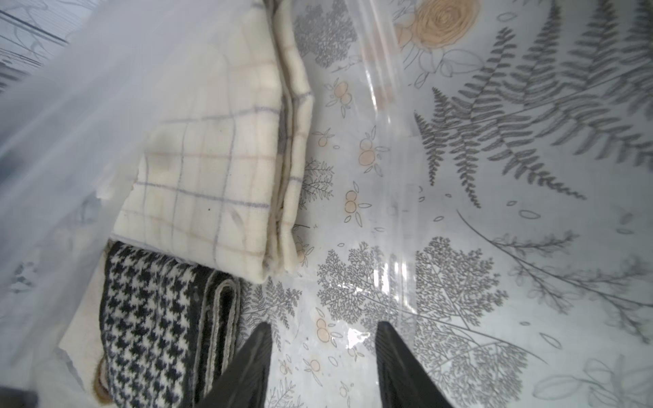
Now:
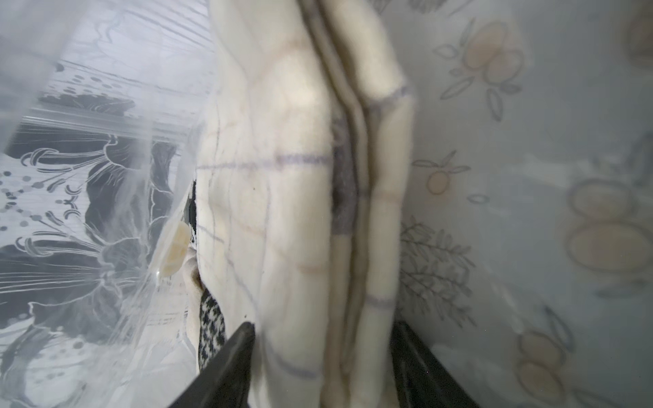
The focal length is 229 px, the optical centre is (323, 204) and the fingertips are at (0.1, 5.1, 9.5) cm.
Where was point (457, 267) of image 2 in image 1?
[328, 175]
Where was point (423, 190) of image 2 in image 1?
[317, 145]
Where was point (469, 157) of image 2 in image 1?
[334, 131]
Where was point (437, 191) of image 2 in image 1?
[322, 145]
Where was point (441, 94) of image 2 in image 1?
[326, 104]
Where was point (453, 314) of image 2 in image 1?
[326, 195]
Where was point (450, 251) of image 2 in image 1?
[326, 169]
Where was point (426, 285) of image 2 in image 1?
[316, 187]
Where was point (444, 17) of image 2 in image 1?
[328, 72]
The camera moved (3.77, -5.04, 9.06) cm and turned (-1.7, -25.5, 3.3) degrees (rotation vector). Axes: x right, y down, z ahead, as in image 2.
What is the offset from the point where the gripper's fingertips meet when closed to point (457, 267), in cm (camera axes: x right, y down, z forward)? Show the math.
Match in image 1: (328, 175)
Lens distortion: small, but non-square pixels can throw off triangulation
Depth ~ 7.8 cm
Right of the camera ~ 4.6 cm
Down from the camera ~ 2.0 cm
From the fingertips = (right, down, depth) - fingertips = (4.6, 2.0, 7.8) - (0.1, 5.1, 9.5) = (4.5, -3.1, -1.7) cm
Between the fingers? no
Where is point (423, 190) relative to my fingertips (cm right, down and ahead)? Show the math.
Match in image 1: (317, 145)
Lens distortion: small, but non-square pixels can throw off triangulation
Depth ~ 8.9 cm
Right of the camera = (x - centre x) * depth / focal length = (423 - 323) * 8.9 / 229 = 3.9 cm
Down from the camera = (y - centre y) * depth / focal length = (190 - 204) * 8.9 / 229 = -0.5 cm
From the fingertips = (right, down, depth) - fingertips = (3.9, -0.5, 8.9) - (0.1, 5.1, 9.5) = (3.8, -5.6, -0.6) cm
Between the fingers? no
